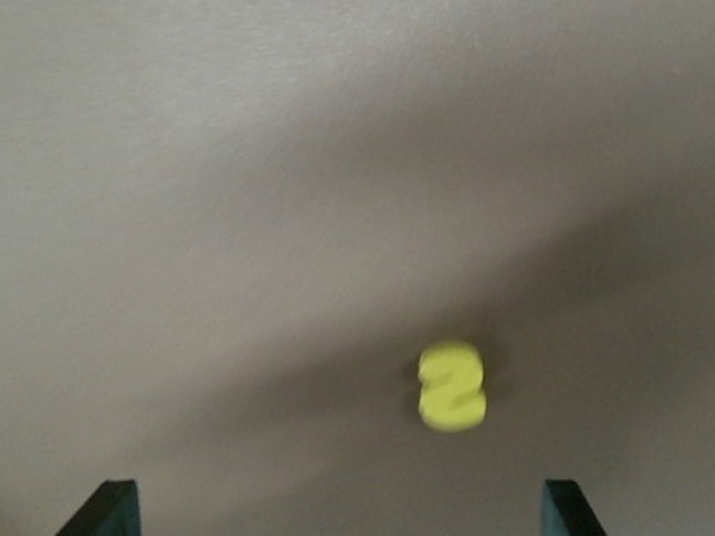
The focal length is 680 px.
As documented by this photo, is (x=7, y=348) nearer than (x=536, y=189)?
No

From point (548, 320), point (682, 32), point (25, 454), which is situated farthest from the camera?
point (25, 454)

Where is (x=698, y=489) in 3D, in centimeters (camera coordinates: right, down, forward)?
(11.1, 7.2, 22.0)

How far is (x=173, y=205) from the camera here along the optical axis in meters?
0.21

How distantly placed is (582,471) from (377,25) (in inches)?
6.04

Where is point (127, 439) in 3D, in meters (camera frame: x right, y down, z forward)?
(-0.076, 0.056, 0.230)

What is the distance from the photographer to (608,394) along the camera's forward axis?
0.700 feet

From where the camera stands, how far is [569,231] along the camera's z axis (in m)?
0.20

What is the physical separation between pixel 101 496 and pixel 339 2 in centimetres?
13.6

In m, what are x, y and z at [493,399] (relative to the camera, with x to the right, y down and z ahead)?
(0.043, 0.042, 0.217)

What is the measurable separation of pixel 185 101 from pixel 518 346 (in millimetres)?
124

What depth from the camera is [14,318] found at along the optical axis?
221 mm

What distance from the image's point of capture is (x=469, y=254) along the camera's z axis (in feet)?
0.67

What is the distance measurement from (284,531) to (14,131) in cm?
15.4

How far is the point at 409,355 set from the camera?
21.5 centimetres

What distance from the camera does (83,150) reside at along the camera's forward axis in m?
0.20

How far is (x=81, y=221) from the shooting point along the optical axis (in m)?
0.21

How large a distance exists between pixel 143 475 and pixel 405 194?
129 millimetres

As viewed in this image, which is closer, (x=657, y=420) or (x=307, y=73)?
(x=307, y=73)

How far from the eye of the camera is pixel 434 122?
193mm

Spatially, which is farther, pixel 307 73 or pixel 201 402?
pixel 201 402

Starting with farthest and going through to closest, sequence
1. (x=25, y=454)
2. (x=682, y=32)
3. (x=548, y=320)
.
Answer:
(x=25, y=454), (x=548, y=320), (x=682, y=32)

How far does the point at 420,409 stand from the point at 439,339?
25 mm
